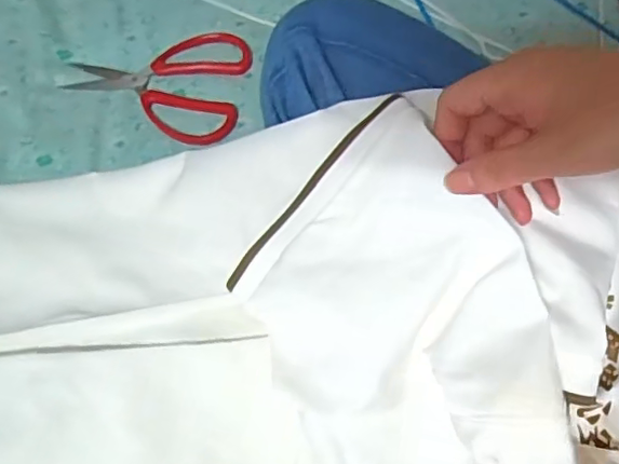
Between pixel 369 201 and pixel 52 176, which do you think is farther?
pixel 52 176

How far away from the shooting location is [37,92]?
1.843ft

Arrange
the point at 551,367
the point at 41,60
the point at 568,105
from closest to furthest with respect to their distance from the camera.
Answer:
the point at 568,105, the point at 551,367, the point at 41,60

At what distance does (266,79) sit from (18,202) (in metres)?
0.214

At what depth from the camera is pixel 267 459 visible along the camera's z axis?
0.410 meters

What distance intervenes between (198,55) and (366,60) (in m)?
0.225

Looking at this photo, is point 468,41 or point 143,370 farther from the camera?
point 468,41

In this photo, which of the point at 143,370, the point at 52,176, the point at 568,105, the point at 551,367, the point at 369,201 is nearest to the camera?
the point at 568,105

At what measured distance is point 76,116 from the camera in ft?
1.810

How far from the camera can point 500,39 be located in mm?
560

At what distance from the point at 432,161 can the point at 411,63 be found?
88mm

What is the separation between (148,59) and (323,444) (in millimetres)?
376

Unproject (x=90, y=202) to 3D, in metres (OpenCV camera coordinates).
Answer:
(-0.165, -0.022, 0.481)

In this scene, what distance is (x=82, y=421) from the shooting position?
0.406 meters

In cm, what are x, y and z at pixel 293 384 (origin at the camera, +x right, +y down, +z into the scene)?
(-1.0, 9.2, 37.5)

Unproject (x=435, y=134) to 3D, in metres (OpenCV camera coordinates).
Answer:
(0.068, -0.053, 0.333)

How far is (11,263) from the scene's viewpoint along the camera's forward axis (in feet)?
1.542

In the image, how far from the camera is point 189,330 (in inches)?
17.06

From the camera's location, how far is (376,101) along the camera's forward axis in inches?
14.50

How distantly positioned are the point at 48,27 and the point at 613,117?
1.687 feet

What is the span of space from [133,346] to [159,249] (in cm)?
7.4

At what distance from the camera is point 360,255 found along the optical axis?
0.363 meters

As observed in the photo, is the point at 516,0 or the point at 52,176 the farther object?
the point at 516,0
